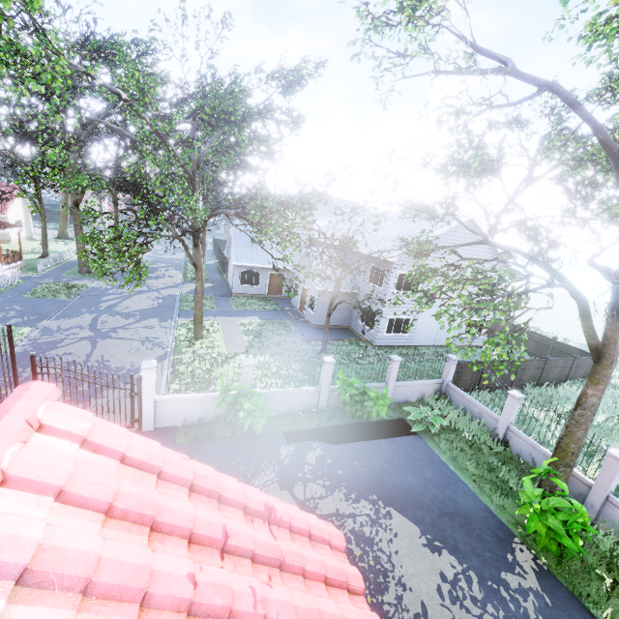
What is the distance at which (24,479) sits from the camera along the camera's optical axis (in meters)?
2.17

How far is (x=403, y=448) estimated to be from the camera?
11930 millimetres

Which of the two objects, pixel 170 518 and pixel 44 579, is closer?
pixel 44 579

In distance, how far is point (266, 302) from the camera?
28000mm

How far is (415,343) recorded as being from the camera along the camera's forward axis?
21875 millimetres

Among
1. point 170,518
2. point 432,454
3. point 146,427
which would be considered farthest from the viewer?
point 432,454

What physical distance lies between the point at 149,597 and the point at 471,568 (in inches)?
355

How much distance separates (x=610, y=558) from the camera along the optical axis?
8750 millimetres

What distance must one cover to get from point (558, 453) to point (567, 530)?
2.55 m

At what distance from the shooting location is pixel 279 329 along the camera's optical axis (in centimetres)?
2142

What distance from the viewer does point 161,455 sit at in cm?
322

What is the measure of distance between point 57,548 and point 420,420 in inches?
539

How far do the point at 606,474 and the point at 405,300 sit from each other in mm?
12679

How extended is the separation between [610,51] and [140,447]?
12.4 metres

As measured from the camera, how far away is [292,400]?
1270 cm

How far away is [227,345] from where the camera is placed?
18375 mm

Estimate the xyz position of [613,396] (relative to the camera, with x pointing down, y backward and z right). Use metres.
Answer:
(4.81, -17.19, 16.89)

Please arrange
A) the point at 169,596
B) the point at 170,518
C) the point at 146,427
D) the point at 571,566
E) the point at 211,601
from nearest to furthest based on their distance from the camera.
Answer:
the point at 169,596 < the point at 211,601 < the point at 170,518 < the point at 571,566 < the point at 146,427

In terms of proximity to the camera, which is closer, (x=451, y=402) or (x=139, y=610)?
(x=139, y=610)

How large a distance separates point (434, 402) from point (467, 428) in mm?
2145

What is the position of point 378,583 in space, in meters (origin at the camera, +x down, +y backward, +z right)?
(6.40, -7.22, 1.61)

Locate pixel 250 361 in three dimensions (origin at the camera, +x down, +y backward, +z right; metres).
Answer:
(1.91, -11.41, -2.19)

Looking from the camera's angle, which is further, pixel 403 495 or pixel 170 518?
pixel 403 495
